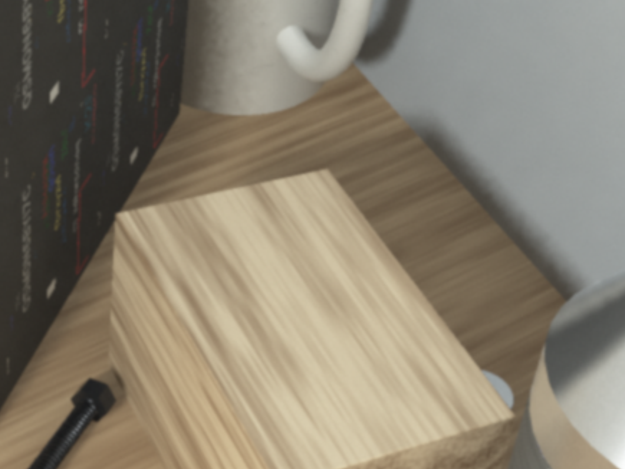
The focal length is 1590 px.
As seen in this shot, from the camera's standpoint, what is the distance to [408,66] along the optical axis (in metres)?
0.522

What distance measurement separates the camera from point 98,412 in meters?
0.409

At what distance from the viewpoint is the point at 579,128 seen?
446mm

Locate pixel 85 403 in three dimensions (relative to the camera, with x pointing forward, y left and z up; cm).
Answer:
(40.7, 5.8, -4.3)

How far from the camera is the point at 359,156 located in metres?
0.514

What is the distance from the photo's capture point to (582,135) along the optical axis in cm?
44.5

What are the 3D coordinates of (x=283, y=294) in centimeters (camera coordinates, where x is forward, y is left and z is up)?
(37.9, 0.7, -1.4)

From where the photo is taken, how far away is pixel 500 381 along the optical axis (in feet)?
1.438

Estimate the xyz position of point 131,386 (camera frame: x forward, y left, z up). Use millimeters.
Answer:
(413, 47, -39)

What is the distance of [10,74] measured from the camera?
1.155ft

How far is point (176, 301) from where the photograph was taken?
1.222 ft

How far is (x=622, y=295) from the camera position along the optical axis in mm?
299
